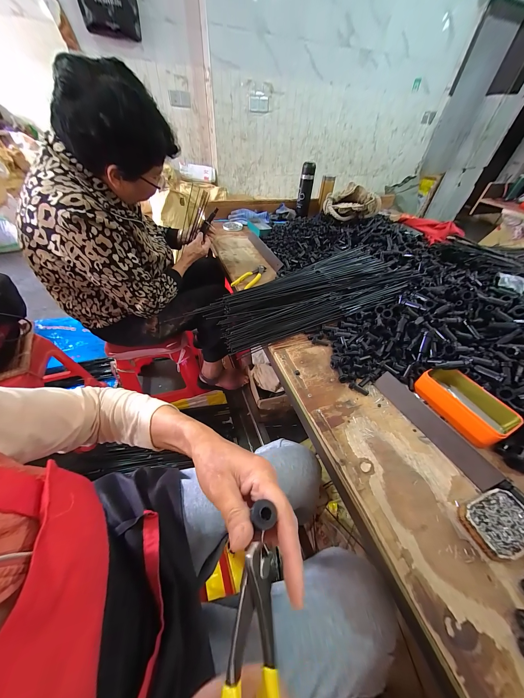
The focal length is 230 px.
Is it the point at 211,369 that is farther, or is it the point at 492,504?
the point at 211,369

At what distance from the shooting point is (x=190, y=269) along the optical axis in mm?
932

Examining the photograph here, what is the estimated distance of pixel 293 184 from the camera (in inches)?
91.24

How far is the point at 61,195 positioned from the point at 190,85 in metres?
2.218

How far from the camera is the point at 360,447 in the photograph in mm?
379

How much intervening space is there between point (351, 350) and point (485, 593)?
14.82 inches

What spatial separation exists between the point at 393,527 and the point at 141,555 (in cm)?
35.6

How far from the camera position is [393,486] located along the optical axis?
34.1 centimetres

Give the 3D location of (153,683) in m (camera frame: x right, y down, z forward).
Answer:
(-0.126, 0.388, 0.262)

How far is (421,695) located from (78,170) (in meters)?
1.556

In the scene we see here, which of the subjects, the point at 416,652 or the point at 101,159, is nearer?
the point at 101,159

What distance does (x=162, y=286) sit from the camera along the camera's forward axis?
72.3 cm

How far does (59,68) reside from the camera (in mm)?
421

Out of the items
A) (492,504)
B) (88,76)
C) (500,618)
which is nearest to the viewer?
(500,618)

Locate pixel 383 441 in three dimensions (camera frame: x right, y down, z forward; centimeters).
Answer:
(20.8, 15.9, 38.8)

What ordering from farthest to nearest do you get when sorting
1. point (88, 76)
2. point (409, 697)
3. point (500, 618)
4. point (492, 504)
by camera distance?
point (409, 697), point (88, 76), point (492, 504), point (500, 618)

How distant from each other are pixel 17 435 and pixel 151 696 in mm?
331

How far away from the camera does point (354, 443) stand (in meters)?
0.383

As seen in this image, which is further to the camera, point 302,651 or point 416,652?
point 416,652

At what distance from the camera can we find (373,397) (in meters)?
0.447

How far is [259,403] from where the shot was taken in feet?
3.380

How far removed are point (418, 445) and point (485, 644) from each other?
0.693ft

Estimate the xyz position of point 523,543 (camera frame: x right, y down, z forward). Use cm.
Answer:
(32.9, 24.5, 28.5)
